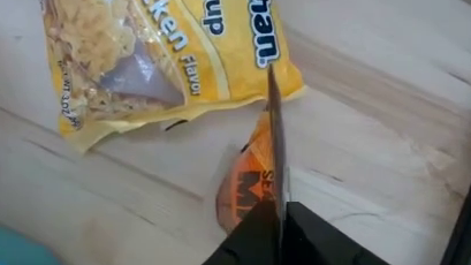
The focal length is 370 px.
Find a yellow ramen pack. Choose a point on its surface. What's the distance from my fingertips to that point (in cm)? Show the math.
Where the fingertips would meet: at (283, 216), depth ≈ 10.9 cm
Yellow ramen pack: at (166, 37), depth ≈ 15.6 cm
Ahead = object depth - fingertip depth = 15.6 - 10.9 = 4.7 cm
Right of the fingertips ≈ -4.4 cm
Down from the fingertips ≈ -6.7 cm
Straight-line distance = √(ahead² + right² + down²) = √(4.7² + (-4.4)² + (-6.7)²) = 9.3 cm
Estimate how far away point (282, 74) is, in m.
0.180
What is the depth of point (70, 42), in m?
0.155
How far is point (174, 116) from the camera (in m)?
0.178
